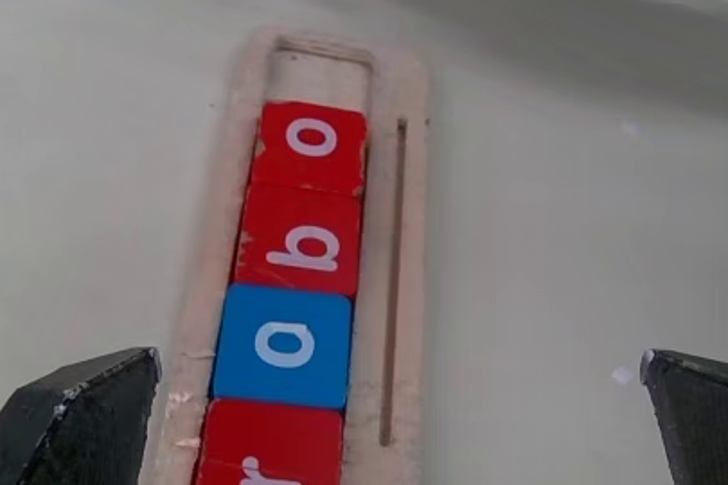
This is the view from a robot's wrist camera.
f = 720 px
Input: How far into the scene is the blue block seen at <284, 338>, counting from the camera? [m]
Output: I'd estimate 0.164 meters.
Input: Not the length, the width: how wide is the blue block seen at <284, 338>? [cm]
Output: About 3.0 centimeters, judging by the image.
